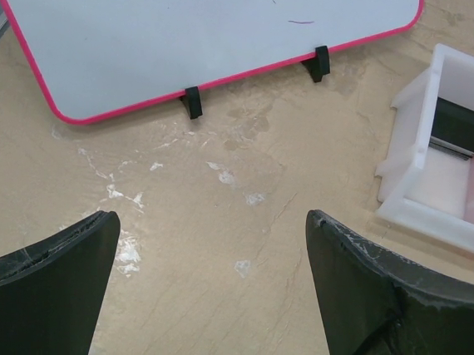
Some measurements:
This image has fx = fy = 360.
To place the white bin at 460,200 at the whiteboard at 139,27, the robot would have to move it horizontally to the left in the image.
In this shot, the vertical image direction of the white bin at 460,200 with respect to the whiteboard at 139,27 is down.
